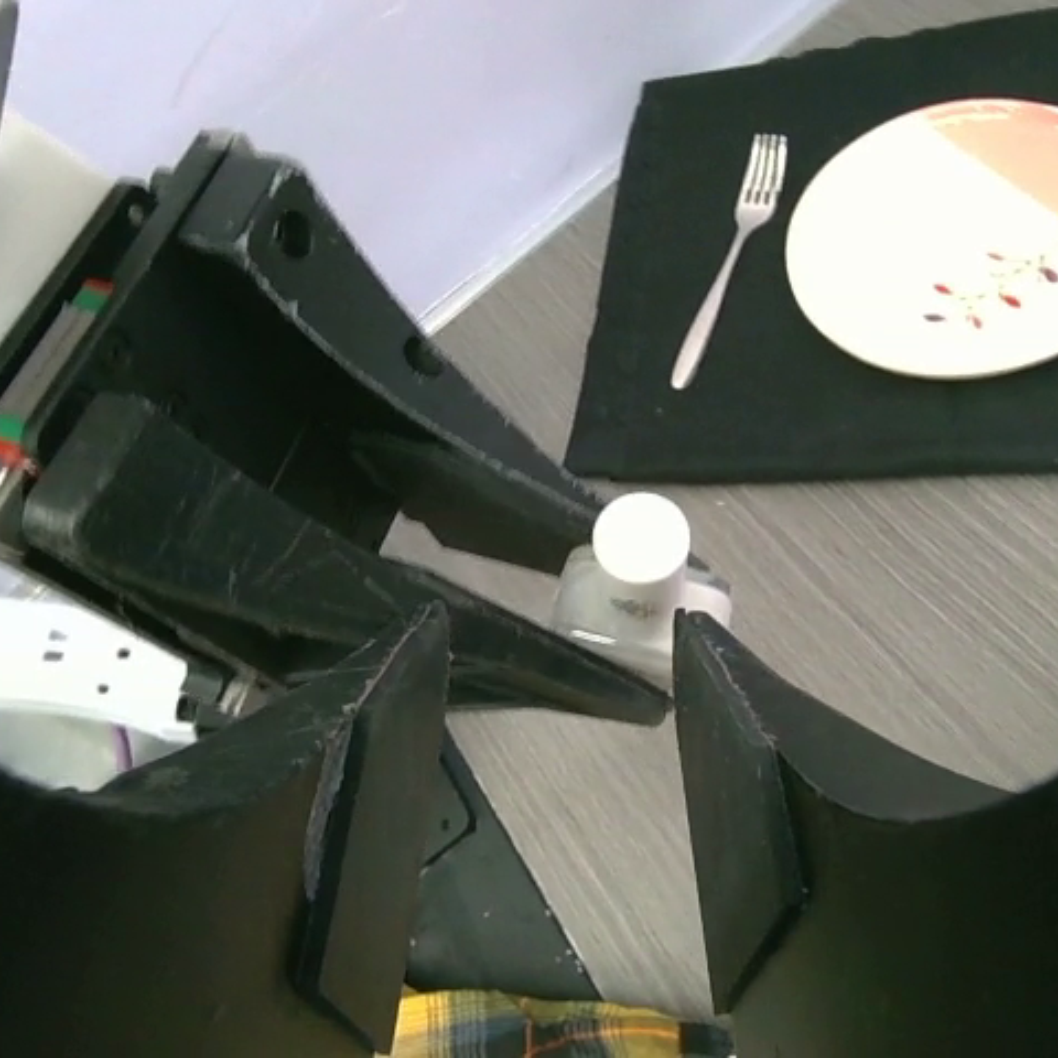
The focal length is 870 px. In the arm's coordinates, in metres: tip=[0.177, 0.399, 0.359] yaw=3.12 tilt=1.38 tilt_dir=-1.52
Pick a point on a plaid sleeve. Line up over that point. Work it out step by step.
Plaid sleeve: at (441, 1023)
Where the gripper would land: (593, 669)
Offset right in the picture ≈ -0.170 m
Offset up in the picture ≈ -0.070 m
Picture right, in the arm's axes = (cos(yaw), sin(yaw)) = (cos(3.12), sin(3.12)) = (-1.000, 0.022)
Picture up, in the arm's axes = (-sin(yaw), cos(yaw)) = (-0.022, -1.000)
Move = offset right × picture right + offset up × picture up = -0.170 × (-1.000, 0.022) + (-0.070) × (-0.022, -1.000) = (0.172, 0.066) m
New position = tip + move = (0.177, 0.399) + (0.172, 0.066) = (0.349, 0.465) m
Length of the move = √(0.172² + 0.066²) = 0.184 m
Lined up to begin with (within 0.02 m)? 0.184 ≥ 0.02, so no
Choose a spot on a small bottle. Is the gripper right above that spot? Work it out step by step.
Small bottle: at (622, 589)
Where the gripper would land: (593, 669)
Offset right in the picture ≈ 0.014 m
Offset up in the picture ≈ 0.003 m
Picture right, in the arm's axes = (cos(yaw), sin(yaw)) = (cos(3.12), sin(3.12)) = (-1.000, 0.022)
Picture up, in the arm's axes = (-sin(yaw), cos(yaw)) = (-0.022, -1.000)
Move = offset right × picture right + offset up × picture up = 0.014 × (-1.000, 0.022) + 0.003 × (-0.022, -1.000) = (-0.014, -0.003) m
New position = tip + move = (0.177, 0.399) + (-0.014, -0.003) = (0.163, 0.396) m
Length of the move = √((-0.014)² + (-0.003)²) = 0.014 m
Lined up (within 0.02 m)? 0.014 < 0.02, so yes
